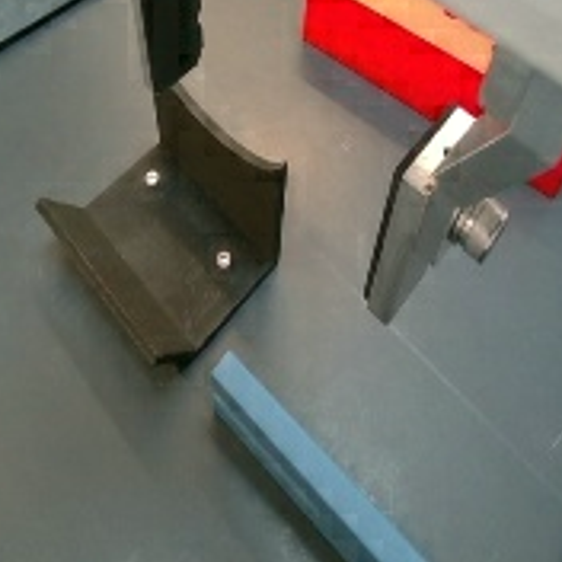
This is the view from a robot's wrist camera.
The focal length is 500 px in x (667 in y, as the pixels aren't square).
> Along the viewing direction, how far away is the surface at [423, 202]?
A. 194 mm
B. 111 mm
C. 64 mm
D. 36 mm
B
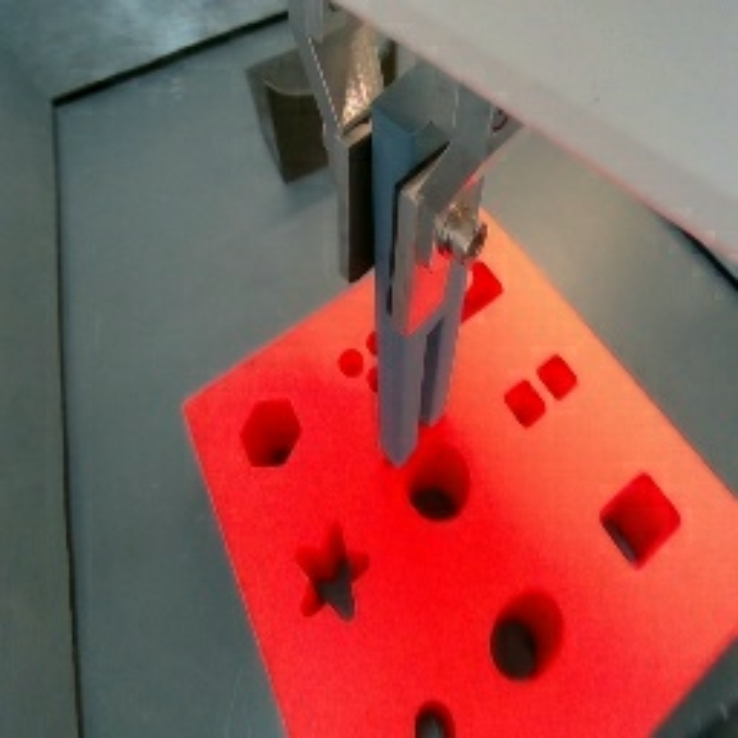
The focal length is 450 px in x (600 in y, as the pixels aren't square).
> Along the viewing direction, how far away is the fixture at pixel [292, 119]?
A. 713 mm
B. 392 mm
B
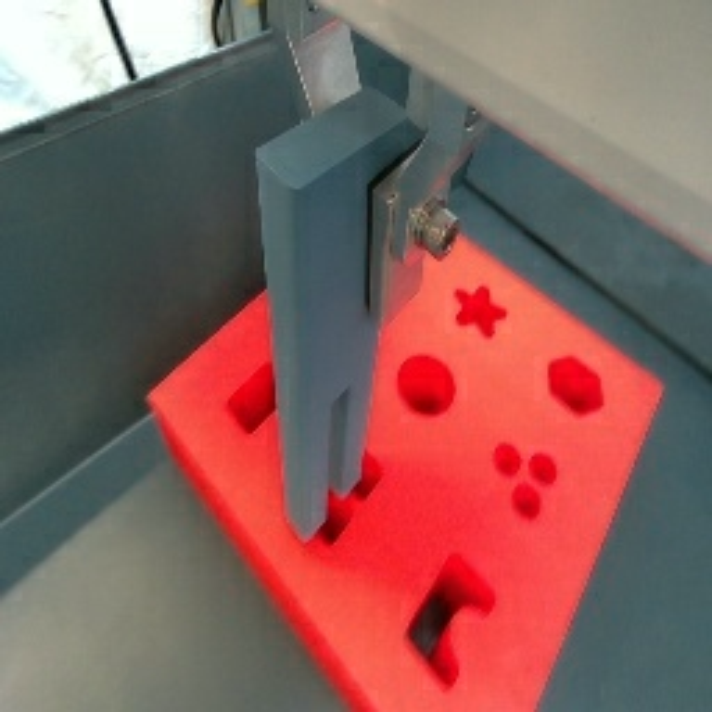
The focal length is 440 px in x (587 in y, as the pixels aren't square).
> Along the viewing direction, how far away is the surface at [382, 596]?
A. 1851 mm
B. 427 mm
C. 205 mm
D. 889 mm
C
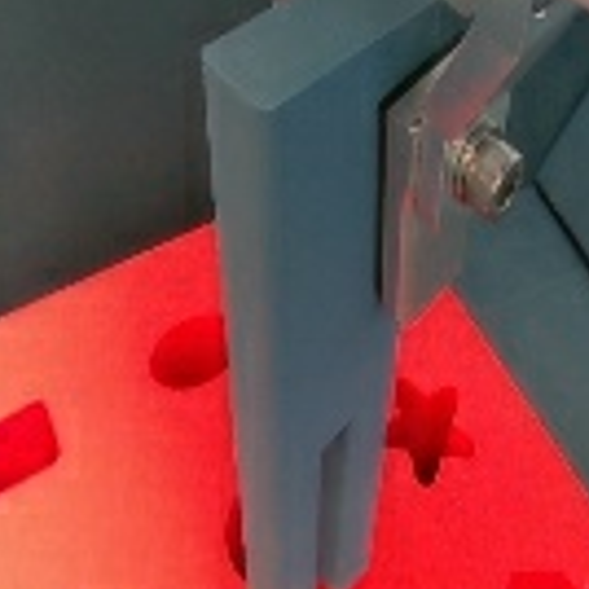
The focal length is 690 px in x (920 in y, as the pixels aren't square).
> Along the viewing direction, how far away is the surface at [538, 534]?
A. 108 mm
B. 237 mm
B
